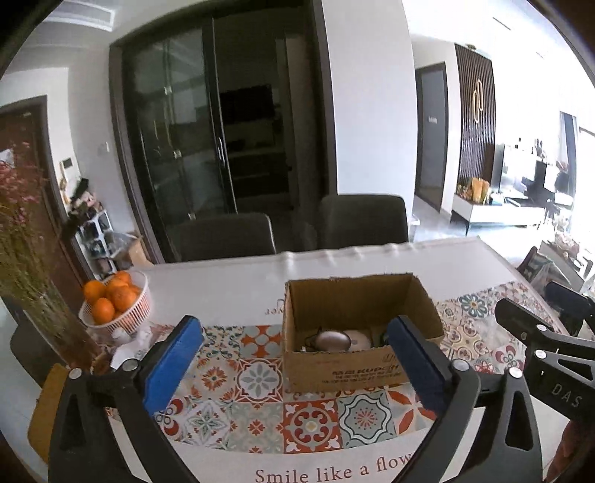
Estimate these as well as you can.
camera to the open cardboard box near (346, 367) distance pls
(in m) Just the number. 0.293
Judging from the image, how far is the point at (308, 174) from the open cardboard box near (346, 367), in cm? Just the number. 155.1
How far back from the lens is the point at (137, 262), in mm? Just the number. 1571
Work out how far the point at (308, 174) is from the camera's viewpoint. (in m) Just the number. 1.648
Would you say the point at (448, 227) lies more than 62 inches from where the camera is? Yes.
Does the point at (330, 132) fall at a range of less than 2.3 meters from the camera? Yes.
